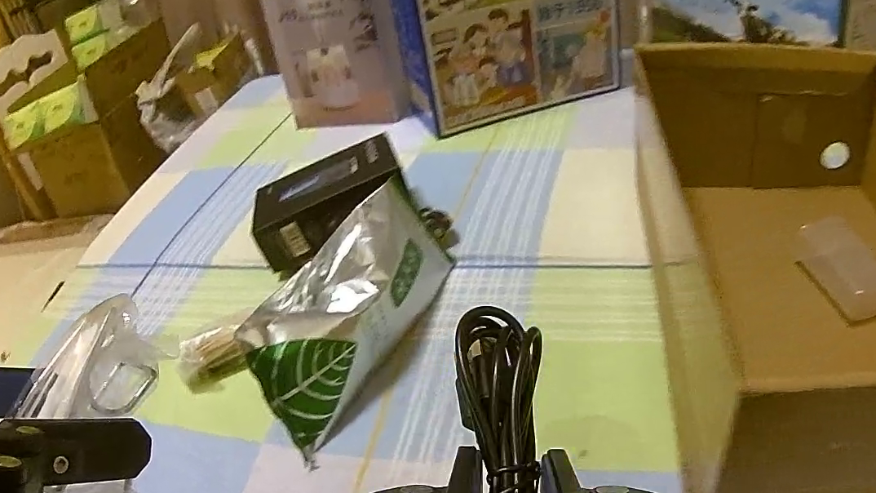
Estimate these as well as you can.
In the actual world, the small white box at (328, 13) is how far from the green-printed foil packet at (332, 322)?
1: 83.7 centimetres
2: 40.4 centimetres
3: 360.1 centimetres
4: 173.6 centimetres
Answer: 2
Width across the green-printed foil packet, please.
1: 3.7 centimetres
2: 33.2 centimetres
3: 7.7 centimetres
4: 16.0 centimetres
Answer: 3
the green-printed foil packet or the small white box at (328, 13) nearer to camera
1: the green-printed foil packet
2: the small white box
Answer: 1
